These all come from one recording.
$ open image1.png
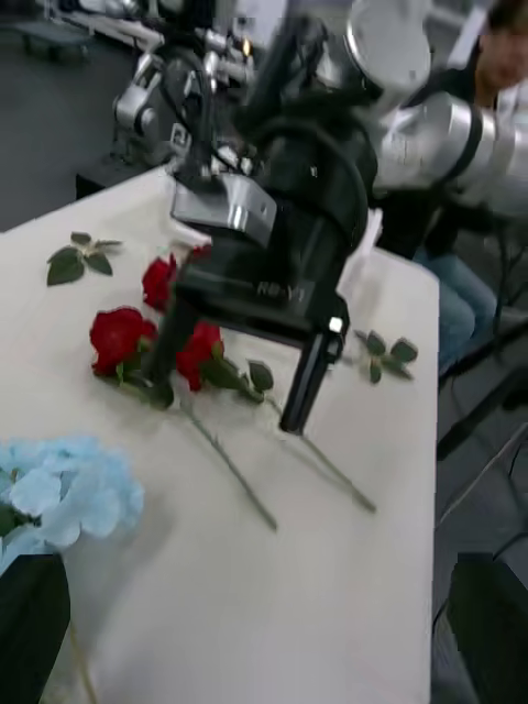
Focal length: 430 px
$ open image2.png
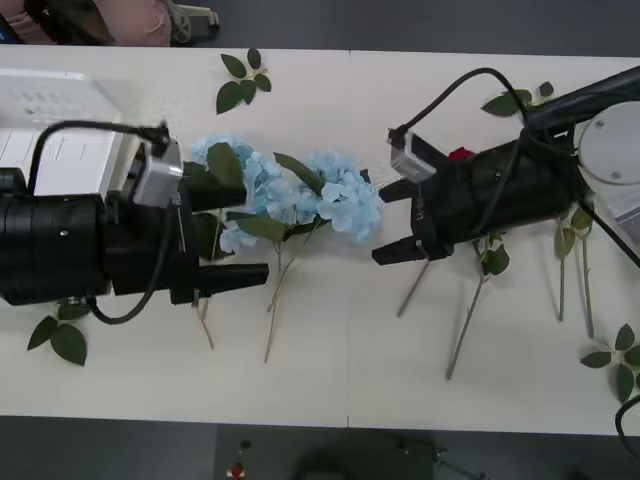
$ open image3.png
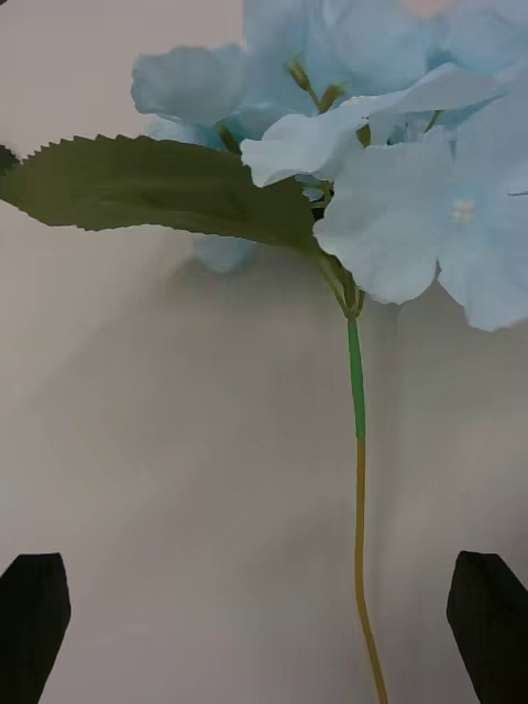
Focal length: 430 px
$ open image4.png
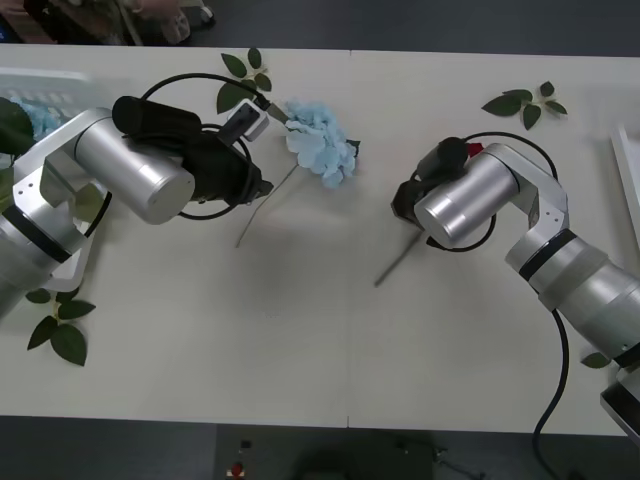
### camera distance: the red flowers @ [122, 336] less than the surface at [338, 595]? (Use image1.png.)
no

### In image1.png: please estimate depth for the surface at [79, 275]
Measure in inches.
approximately 25.7 in

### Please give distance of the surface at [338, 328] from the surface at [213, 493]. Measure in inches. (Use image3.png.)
approximately 3.9 in

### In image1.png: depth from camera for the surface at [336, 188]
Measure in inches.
approximately 10.7 in

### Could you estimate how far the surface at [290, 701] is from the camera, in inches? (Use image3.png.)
approximately 7.1 in

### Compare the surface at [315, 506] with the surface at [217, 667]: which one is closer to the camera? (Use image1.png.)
the surface at [217, 667]

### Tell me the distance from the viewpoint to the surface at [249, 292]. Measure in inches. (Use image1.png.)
approximately 10.7 in

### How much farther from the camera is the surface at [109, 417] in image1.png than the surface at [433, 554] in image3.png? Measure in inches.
11.5 in

